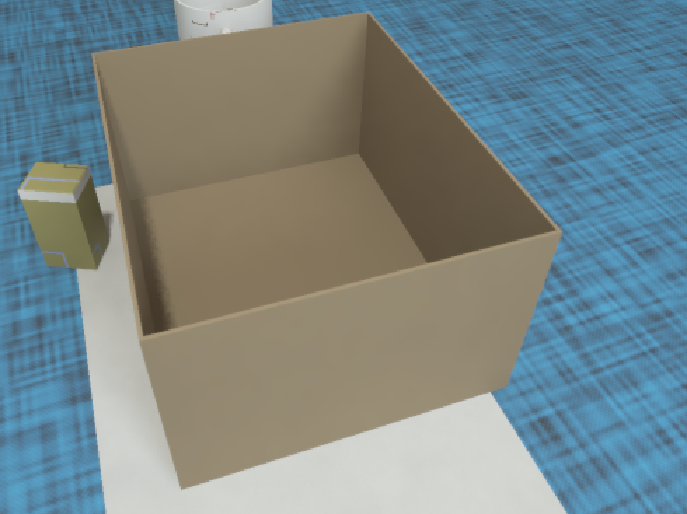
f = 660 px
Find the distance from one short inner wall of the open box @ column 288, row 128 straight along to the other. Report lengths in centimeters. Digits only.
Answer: 22.4
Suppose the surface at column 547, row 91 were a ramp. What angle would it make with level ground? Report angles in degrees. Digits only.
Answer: 0
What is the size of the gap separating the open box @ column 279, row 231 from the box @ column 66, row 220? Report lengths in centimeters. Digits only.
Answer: 1.7
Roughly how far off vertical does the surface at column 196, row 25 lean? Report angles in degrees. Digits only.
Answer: 0
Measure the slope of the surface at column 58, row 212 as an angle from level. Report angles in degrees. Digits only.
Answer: 90
